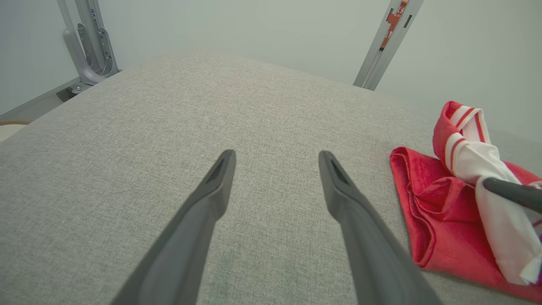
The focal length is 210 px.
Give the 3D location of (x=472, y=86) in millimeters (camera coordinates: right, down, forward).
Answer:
(665, -198, 657)

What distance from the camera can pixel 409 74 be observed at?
2.226 feet

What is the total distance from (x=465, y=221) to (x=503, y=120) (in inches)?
33.52

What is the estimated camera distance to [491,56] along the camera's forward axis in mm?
593

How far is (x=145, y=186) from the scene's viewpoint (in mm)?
182

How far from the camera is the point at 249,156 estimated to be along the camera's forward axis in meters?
0.223

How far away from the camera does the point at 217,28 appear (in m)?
0.710

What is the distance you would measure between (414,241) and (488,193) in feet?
0.234

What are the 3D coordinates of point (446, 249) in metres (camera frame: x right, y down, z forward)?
(0.141, 0.083, 0.160)

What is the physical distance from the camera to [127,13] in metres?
0.726

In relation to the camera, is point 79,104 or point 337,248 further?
point 79,104

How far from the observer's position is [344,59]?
701 millimetres

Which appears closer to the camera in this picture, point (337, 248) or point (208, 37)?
point (337, 248)

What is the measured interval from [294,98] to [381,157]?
153 mm

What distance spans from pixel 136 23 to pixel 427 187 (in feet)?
3.228

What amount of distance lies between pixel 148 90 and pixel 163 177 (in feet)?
0.536

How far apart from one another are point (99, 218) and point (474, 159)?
32.1 centimetres

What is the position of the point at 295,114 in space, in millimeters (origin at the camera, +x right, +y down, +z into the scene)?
(35, -44, 292)

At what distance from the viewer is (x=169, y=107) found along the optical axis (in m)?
0.265

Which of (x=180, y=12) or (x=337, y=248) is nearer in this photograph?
(x=337, y=248)

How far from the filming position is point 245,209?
181 millimetres

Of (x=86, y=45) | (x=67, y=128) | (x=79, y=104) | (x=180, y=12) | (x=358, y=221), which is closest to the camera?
(x=358, y=221)

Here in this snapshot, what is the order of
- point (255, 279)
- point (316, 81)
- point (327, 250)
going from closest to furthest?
1. point (255, 279)
2. point (327, 250)
3. point (316, 81)
